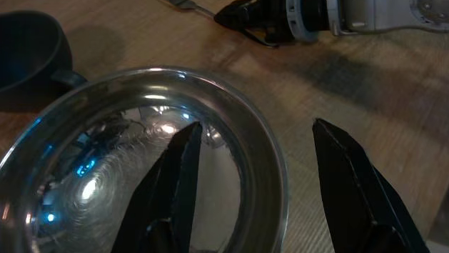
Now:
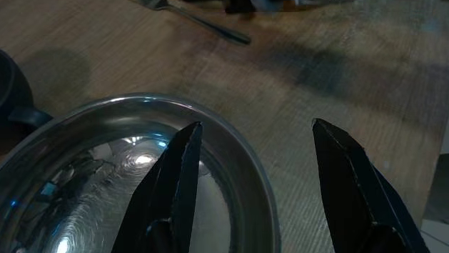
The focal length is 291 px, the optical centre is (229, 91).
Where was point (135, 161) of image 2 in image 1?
[158, 131]
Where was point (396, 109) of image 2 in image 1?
[417, 117]
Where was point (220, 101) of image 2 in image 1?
[243, 89]
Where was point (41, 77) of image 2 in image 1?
[81, 49]
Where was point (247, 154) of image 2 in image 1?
[264, 133]
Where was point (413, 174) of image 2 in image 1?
[427, 181]
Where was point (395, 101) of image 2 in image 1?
[417, 109]
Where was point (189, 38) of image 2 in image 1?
[220, 28]
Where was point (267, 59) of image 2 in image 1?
[292, 56]
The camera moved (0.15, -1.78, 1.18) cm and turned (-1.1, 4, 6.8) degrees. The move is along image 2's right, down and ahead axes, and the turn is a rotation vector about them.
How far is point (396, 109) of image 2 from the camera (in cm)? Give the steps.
Match in image 1: (417, 117)
Lens distortion: small
Corrected for the turn = (417, 117) rotated by (1.1, -4, -6.8) degrees = (391, 90)
Disparity in y = 90 - 109 = -19 px
Pixels from centre = 90 - 91 = -1 px
Depth = (focal length * move down - pixels from centre * move ahead) / disparity = (291 * (-1.78) - (-1) * 1.18) / (-19) = (-517.98 - (-1.18)) / (-19) = -516.8 / (-19) = 27.2 cm
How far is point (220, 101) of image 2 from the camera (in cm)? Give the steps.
Match in image 1: (243, 89)
Lens distortion: small
Corrected for the turn = (243, 89) rotated by (1.1, -4, -6.8) degrees = (222, 83)
Disparity in y = 83 - 101 = -18 px
Pixels from centre = 83 - 91 = -8 px
Depth = (focal length * move down - pixels from centre * move ahead) / disparity = (291 * (-1.78) - (-8) * 1.18) / (-18) = (-517.98 - (-9.44)) / (-18) = -508.54 / (-18) = 28.3 cm
